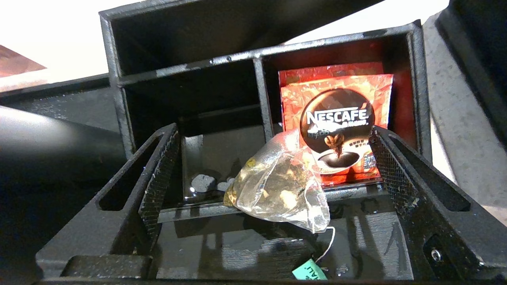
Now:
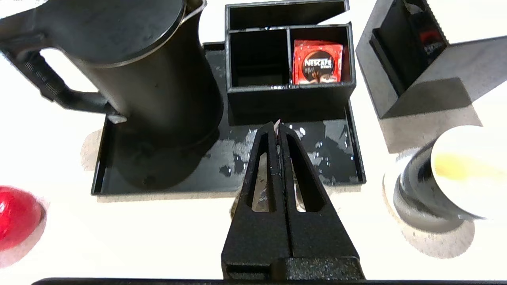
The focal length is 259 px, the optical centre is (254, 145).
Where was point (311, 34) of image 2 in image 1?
[317, 57]
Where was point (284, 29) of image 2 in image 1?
[248, 59]
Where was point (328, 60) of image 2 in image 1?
[360, 109]
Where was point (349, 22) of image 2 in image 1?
[415, 21]
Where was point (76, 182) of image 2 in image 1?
out of view
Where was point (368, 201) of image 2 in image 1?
out of view
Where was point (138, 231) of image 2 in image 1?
out of view
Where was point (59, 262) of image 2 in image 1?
out of view
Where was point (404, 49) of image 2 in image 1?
out of view
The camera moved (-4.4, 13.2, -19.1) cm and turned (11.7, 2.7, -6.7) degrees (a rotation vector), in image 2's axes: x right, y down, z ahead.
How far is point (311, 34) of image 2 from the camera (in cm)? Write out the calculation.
In image 1: (317, 57)
Lens distortion: small
Without the rotation = (317, 57) rotated by (-11.7, -2.7, 6.7) degrees = (308, 120)
Parallax in y = 120 - 34 = 86 px
Pixels from centre = 120 - 145 = -25 px
Depth = (focal length * move down - pixels from centre * move ahead) / parallax = (259 * 13.2 - (-25) * (-19.1)) / 86 = (3418.8 - 477.5) / 86 = 2941.3 / 86 = 34.2 cm
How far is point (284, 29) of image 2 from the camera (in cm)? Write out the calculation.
In image 1: (248, 59)
Lens distortion: small
Without the rotation = (248, 59) rotated by (-11.7, -2.7, 6.7) degrees = (243, 114)
Parallax in y = 114 - 29 = 85 px
Pixels from centre = 114 - 145 = -31 px
Depth = (focal length * move down - pixels from centre * move ahead) / parallax = (259 * 13.2 - (-31) * (-19.1)) / 85 = (3418.8 - 592.1) / 85 = 2826.7 / 85 = 33.3 cm
